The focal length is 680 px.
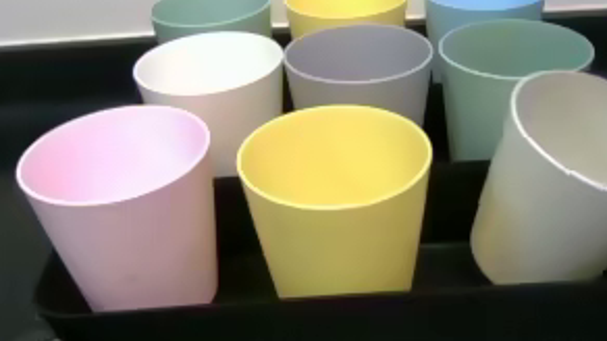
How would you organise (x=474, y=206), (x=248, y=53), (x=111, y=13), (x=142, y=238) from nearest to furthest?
1. (x=142, y=238)
2. (x=474, y=206)
3. (x=248, y=53)
4. (x=111, y=13)

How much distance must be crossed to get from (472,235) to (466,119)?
6.6cm

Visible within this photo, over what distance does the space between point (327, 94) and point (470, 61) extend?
0.282 ft

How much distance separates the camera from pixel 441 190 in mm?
330

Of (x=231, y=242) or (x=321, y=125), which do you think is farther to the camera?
(x=231, y=242)

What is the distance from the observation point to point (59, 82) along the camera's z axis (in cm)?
51.3

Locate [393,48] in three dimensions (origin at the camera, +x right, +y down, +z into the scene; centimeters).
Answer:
(5.0, -6.6, 36.4)

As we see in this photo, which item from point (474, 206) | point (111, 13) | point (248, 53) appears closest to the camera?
point (474, 206)

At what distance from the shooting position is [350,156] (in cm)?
29.5

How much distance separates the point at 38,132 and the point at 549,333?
14.96 inches

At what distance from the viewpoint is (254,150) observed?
0.273 metres

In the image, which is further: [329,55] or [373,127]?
[329,55]

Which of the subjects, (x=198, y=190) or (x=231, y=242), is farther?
(x=231, y=242)

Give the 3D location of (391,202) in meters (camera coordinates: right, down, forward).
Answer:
(0.032, 0.012, 0.241)

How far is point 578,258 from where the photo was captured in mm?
258

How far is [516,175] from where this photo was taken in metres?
0.251

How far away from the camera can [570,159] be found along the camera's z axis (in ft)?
0.911

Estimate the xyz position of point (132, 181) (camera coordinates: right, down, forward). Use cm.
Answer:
(-7.7, 0.5, 31.4)

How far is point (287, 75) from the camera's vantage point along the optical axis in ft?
1.136

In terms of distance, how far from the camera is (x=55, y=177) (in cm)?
28.7

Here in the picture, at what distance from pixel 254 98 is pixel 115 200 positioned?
0.348ft

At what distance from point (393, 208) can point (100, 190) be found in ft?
0.454

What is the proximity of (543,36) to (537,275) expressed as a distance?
0.142 m
